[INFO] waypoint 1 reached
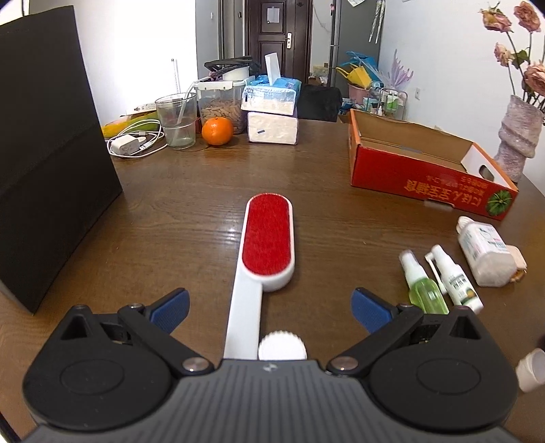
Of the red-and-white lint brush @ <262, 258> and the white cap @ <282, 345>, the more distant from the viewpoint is the red-and-white lint brush.
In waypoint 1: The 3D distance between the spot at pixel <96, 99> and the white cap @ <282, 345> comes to 144.1 inches.
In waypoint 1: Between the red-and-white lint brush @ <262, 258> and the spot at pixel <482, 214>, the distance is 15.9 inches.
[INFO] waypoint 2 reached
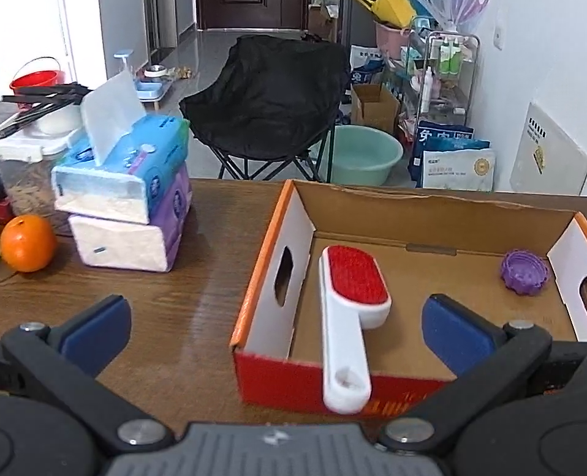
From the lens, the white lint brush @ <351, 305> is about 13.5 inches away.
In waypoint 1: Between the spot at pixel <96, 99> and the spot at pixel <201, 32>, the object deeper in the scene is the spot at pixel <96, 99>.
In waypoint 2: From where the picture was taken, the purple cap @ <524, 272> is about 17.2 inches away.
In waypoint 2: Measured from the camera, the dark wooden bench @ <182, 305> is 16.7 inches away.
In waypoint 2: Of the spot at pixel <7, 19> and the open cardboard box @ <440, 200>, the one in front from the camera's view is the open cardboard box @ <440, 200>.
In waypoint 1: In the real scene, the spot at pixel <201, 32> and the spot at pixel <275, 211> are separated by 112.4 inches, point to point.
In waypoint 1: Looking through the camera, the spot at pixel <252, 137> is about 19.4 inches away.
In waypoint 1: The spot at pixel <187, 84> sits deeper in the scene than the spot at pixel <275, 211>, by 81.0 inches.
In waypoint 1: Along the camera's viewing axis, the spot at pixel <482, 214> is 13.4 inches out.
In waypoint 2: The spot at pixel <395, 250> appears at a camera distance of 19.5 inches.
